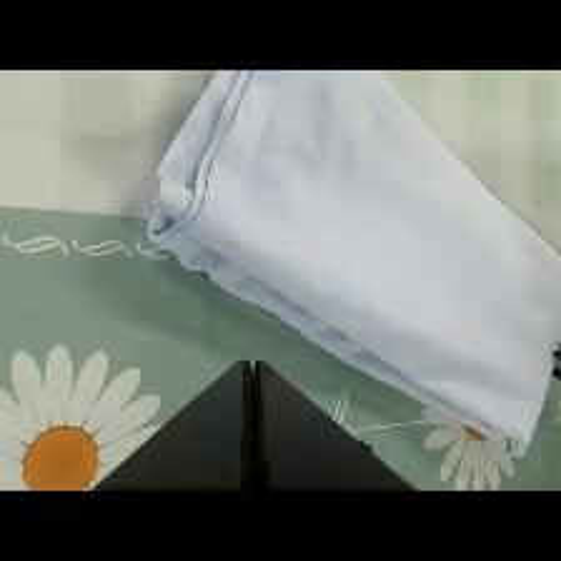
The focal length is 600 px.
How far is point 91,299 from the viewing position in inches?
12.62

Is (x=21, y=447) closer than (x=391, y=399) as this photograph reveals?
Yes

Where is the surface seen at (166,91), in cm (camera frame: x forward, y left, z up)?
(34.9, 5.5, 11.5)

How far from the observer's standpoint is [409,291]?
40.0 centimetres

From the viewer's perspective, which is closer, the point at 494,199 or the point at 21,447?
the point at 21,447

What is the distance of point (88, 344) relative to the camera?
319mm

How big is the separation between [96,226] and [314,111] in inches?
6.58

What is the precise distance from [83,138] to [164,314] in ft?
0.344

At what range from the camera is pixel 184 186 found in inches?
13.66

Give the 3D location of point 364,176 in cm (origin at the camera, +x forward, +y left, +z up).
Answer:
(40.2, -6.9, 7.6)

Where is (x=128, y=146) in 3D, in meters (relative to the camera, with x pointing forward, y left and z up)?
(0.336, 0.074, 0.080)

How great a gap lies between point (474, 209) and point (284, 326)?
175 millimetres

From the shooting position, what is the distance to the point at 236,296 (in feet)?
1.191

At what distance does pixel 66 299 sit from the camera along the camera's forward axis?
1.031ft

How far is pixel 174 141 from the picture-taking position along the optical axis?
349mm

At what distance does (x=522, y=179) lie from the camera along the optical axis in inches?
19.68

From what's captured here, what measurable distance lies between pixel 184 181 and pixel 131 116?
4.6 cm

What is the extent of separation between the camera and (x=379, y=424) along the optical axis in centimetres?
41.1

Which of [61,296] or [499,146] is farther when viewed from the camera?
[499,146]

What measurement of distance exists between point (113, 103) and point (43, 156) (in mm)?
50

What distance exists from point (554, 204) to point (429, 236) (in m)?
0.175
